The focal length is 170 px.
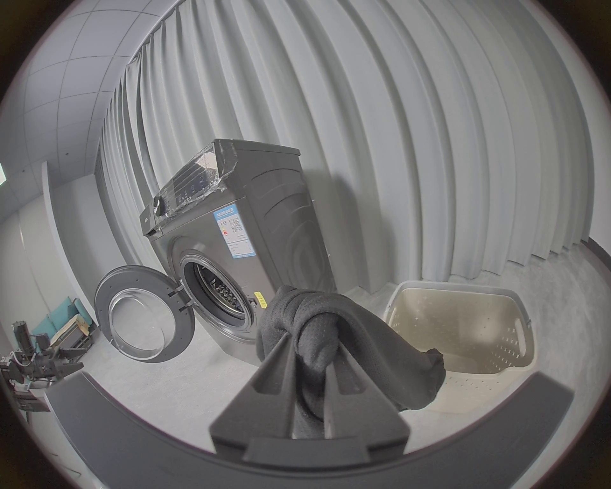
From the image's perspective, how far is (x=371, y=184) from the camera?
730mm

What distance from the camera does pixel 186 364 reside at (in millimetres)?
733

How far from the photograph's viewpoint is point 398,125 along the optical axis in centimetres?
52.9

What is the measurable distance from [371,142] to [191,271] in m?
0.939

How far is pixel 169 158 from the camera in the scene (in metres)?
0.940

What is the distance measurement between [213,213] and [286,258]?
0.655 ft

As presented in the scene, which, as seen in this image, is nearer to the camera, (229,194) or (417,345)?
(229,194)

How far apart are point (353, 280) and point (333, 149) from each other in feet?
2.450

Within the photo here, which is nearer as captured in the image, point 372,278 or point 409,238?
point 409,238

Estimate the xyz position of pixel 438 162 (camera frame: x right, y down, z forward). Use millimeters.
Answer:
(564, -348, 544)

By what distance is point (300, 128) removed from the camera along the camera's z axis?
678 millimetres

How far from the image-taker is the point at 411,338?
19.89 inches

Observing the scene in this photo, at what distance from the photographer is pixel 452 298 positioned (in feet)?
1.222

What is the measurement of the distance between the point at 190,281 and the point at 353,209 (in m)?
0.768

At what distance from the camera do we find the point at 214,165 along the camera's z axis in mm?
259

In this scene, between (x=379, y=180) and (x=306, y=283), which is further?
(x=379, y=180)

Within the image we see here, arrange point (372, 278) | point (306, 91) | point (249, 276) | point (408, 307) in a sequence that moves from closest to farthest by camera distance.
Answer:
point (249, 276) < point (408, 307) < point (306, 91) < point (372, 278)

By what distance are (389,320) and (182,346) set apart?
32.49 inches

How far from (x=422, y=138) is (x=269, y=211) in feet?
2.370

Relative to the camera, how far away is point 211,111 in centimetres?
73.2

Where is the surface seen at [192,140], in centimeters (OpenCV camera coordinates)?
(-78.5, -71.1, 88.5)

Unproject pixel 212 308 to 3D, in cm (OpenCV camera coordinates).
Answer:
(-38.8, 26.5, 60.2)

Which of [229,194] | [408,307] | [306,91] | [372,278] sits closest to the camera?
[229,194]
